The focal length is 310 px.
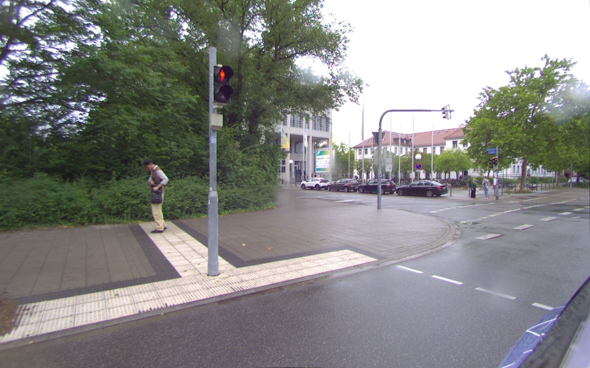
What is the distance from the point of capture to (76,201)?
8471mm

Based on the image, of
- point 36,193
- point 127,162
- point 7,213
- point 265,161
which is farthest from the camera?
point 265,161

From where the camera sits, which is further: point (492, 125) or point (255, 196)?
point (492, 125)

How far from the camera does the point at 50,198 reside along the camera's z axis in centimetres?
814

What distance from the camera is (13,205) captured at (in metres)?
7.76

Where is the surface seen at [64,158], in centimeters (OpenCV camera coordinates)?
(-679, -63, 915)

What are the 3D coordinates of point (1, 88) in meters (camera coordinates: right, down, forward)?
(-10.44, -3.21, 11.00)

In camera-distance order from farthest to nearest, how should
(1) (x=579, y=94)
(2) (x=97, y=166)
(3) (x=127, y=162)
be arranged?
(1) (x=579, y=94), (3) (x=127, y=162), (2) (x=97, y=166)

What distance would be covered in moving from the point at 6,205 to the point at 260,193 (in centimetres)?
799

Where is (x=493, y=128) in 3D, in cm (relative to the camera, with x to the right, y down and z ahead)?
(1879, -470, 2838)

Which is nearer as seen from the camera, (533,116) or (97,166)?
(97,166)

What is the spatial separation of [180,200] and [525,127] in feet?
99.7

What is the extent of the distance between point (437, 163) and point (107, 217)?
48731mm

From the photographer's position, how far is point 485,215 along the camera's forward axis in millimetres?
12757

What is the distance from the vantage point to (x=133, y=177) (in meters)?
10.6

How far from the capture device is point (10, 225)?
7656 millimetres

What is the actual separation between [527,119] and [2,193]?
111ft

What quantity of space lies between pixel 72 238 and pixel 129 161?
3.99m

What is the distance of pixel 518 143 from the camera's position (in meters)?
26.0

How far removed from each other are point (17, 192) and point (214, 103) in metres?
6.73

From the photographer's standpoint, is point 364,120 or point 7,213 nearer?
point 7,213

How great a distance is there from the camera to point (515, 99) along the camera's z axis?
91.5 feet

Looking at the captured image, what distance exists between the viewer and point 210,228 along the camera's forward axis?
848 centimetres
